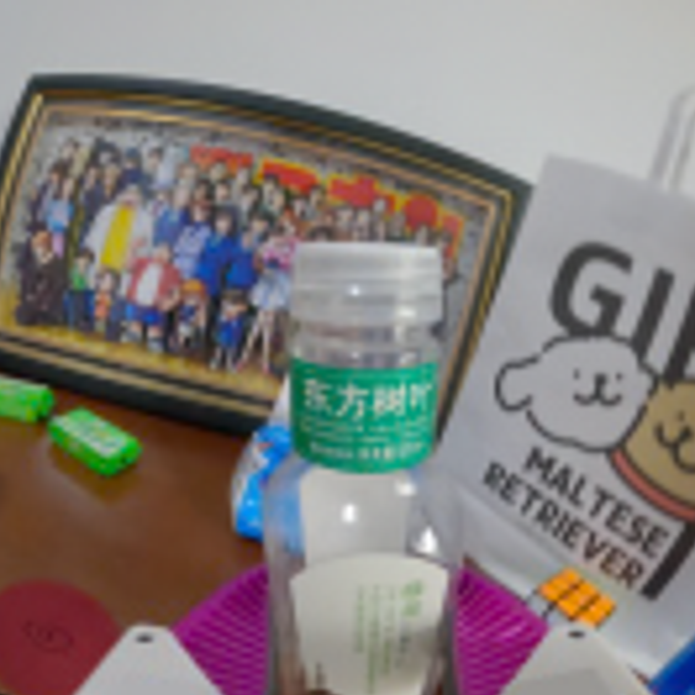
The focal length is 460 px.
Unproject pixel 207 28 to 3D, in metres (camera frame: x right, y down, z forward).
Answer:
(-0.166, -0.382, 0.426)

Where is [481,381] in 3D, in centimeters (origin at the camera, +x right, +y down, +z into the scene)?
(11.3, 2.8, 37.7)

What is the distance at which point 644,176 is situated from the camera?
0.53m

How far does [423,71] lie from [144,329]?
0.43 meters

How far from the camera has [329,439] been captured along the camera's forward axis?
10.0cm

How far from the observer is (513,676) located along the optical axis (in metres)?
0.07

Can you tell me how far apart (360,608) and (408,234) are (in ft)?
1.38

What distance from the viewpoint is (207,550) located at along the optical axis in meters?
0.29

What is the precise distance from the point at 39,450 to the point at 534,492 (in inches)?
16.22

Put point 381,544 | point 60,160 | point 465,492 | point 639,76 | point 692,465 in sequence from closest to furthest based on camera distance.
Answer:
point 381,544
point 692,465
point 465,492
point 60,160
point 639,76

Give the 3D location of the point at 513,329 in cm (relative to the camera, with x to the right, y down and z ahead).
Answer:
(13.4, -1.7, 35.8)

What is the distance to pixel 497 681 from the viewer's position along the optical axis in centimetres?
7.1

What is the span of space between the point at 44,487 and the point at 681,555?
46.9 cm

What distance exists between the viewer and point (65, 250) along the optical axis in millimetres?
414

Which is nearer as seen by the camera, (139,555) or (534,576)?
(139,555)

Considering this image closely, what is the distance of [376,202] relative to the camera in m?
0.46

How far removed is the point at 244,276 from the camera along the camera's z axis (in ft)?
1.46

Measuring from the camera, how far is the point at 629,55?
477mm

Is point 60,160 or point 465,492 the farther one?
point 60,160

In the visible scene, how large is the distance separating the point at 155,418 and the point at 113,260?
169mm

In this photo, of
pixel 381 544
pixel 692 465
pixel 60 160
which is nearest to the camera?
pixel 381 544

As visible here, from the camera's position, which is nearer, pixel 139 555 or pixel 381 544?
pixel 381 544

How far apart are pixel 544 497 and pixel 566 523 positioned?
0.03 m
